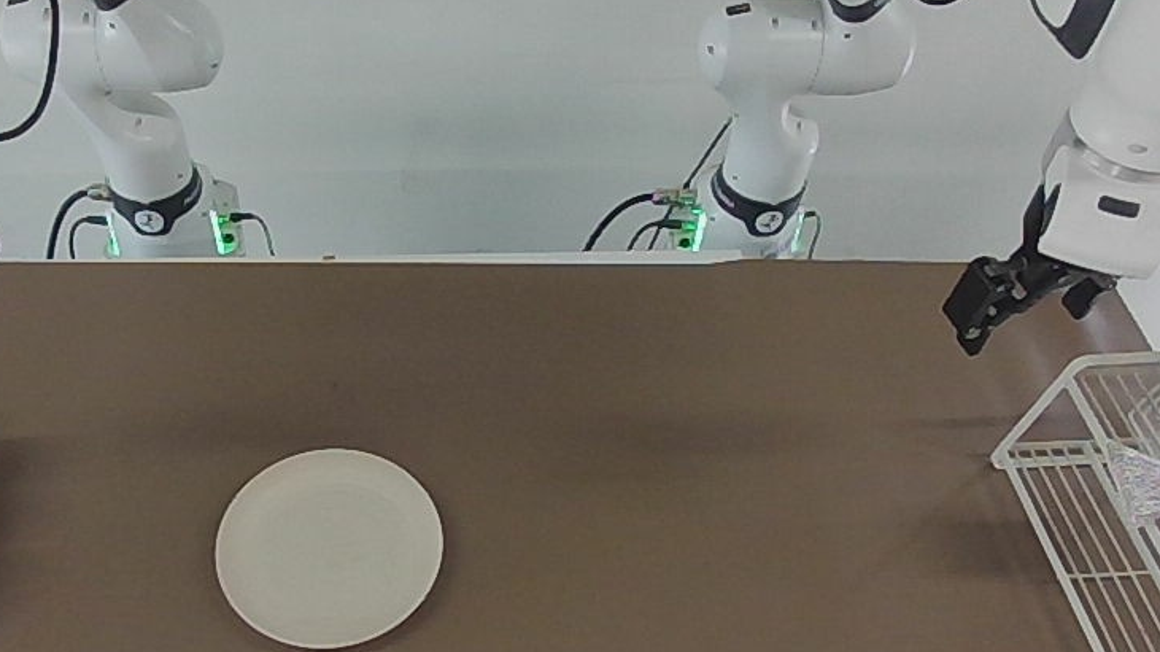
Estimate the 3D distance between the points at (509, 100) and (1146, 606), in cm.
127.7
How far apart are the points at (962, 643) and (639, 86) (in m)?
1.19
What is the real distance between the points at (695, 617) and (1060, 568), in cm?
37.6
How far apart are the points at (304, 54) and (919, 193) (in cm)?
126.1
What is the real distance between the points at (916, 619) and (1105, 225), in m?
0.50
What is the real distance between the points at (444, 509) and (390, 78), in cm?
102.2
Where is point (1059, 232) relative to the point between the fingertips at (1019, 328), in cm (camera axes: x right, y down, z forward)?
-8.3, -3.4, -18.6
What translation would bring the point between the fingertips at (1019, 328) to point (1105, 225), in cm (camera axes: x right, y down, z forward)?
-6.0, -3.7, -19.4
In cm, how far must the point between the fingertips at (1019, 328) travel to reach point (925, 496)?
31.9
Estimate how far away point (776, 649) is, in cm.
94.7
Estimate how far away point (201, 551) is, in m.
0.99
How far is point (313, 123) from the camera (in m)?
1.79
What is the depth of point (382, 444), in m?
1.08
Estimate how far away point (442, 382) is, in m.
1.14
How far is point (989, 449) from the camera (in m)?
1.08
